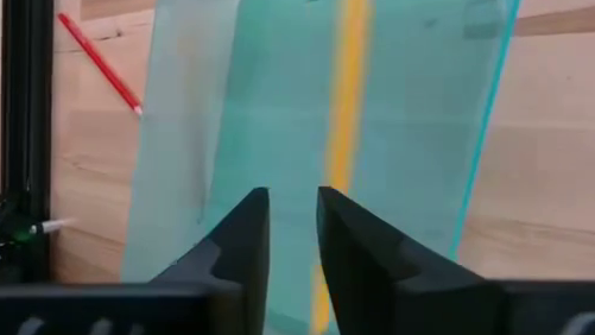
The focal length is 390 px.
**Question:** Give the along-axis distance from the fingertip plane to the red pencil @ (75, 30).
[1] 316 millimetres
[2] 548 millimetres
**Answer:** [1] 316 millimetres

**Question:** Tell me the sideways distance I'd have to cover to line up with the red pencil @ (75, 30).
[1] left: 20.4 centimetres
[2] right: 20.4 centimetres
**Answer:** [1] left: 20.4 centimetres

